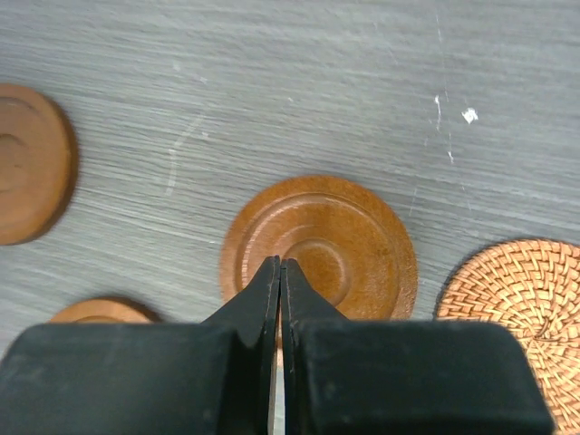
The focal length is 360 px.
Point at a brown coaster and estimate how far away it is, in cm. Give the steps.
Pixel: (37, 140)
Edges: (38, 93), (38, 236)
Size in the image = 236 - 93 = 143 px
Actual size ~ 9.4 cm
Depth = focal length * actual size / size in the image = 360 * 9.4 / 143 = 23.7 cm
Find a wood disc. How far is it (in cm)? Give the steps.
Pixel: (349, 242)
Edges: (228, 231), (414, 257)
Size in the image = sqrt((414 - 228)**2 + (257 - 231)**2) = 188 px
Actual size ~ 10.3 cm
Depth = focal length * actual size / size in the image = 360 * 10.3 / 188 = 19.7 cm
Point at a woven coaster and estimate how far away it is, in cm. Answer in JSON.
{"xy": [520, 285], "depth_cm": 18.1}
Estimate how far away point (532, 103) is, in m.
0.19
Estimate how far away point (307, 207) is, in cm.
19.7
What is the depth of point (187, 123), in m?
0.22
